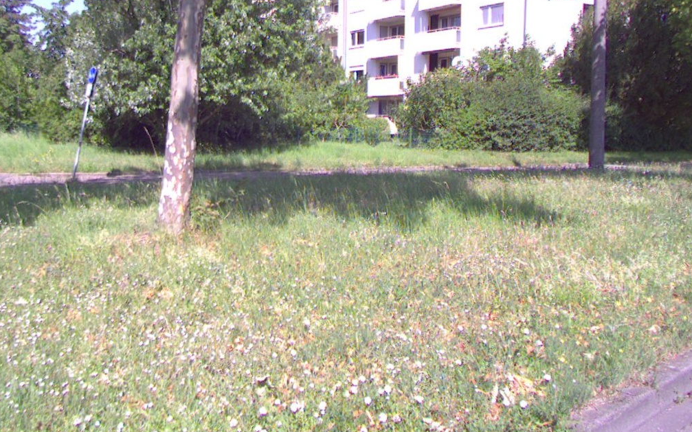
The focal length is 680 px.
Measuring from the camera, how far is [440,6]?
46.1 m

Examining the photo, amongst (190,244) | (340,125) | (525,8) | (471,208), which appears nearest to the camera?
(190,244)

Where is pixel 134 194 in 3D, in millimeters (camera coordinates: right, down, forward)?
(-3779, -349, 11858)

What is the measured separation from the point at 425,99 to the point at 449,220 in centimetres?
2488

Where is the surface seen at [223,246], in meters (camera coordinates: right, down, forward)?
(-1.26, 0.30, 6.96)

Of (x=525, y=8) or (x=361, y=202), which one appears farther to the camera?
(x=525, y=8)

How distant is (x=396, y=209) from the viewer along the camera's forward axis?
34.1 ft

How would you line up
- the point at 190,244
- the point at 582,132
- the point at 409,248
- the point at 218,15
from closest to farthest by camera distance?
1. the point at 190,244
2. the point at 409,248
3. the point at 218,15
4. the point at 582,132

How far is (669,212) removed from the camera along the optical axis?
10.9 m

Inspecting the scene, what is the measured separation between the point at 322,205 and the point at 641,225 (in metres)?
4.61

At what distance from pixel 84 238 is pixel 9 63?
29791mm

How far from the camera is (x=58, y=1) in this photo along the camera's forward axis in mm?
27557

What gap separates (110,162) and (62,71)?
35.0ft

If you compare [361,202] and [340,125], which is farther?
[340,125]

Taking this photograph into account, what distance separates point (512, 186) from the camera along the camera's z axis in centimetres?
1479

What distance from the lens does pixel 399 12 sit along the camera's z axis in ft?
158

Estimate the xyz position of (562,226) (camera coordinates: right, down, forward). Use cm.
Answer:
(275, 11, 937)

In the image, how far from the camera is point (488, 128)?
31819mm

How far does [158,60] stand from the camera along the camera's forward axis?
23.5m

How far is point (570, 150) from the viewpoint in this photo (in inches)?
1300

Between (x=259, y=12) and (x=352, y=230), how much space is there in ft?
55.0

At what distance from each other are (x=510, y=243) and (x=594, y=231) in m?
1.28
